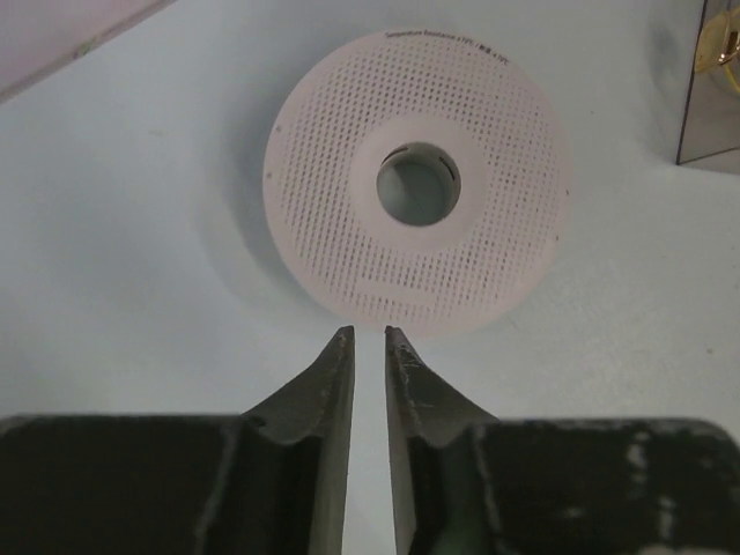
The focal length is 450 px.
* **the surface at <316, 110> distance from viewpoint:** 28.7 centimeters
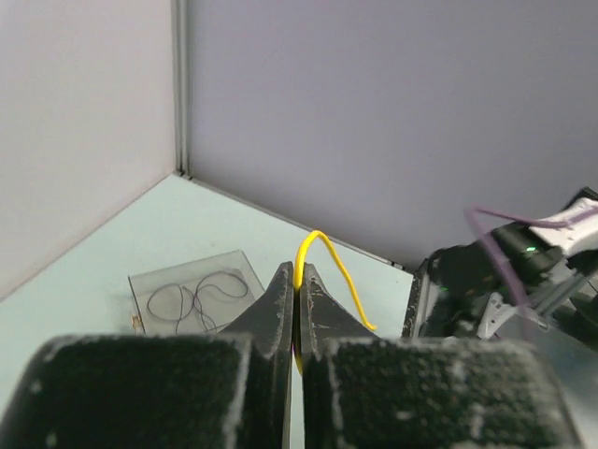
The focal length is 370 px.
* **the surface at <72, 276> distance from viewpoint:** 71.3 centimeters
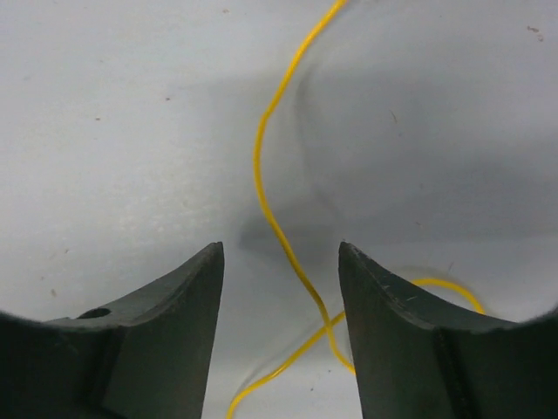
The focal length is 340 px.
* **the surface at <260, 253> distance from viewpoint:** 16.2 centimeters
